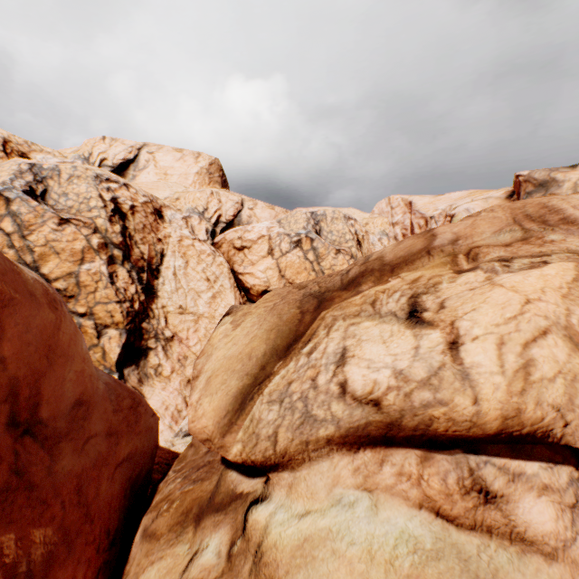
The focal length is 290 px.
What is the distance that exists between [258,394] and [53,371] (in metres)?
4.00

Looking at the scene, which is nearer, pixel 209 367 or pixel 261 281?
pixel 209 367

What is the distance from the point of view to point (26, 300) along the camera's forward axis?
499 centimetres

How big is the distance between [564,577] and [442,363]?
2.72 metres

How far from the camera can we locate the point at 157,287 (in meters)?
28.0

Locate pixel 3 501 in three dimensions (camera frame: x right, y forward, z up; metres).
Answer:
(-4.06, 4.10, -3.01)

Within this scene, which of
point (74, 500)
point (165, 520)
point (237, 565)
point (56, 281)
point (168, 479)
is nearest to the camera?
point (237, 565)

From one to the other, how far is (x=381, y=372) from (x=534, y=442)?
71.3 inches

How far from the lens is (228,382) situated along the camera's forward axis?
18.7 ft

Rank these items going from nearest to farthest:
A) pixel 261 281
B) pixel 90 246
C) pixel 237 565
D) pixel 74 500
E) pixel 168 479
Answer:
pixel 237 565 → pixel 74 500 → pixel 168 479 → pixel 90 246 → pixel 261 281

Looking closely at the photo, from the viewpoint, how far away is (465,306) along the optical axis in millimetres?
4188

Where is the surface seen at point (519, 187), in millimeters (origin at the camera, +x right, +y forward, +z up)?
(26817, 33719, 11854)

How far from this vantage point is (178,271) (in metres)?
29.9

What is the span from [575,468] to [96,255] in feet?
90.6

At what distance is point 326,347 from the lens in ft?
19.4

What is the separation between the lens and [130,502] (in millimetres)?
7770

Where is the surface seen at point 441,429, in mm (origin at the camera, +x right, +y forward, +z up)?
(1946, 3695, -1784)

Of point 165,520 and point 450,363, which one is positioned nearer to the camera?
point 450,363

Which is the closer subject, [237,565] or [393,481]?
[393,481]

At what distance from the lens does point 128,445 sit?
7.88 metres

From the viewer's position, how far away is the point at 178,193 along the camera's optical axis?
37.2 meters

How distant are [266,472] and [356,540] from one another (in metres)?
2.27

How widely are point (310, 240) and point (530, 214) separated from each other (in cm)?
2926
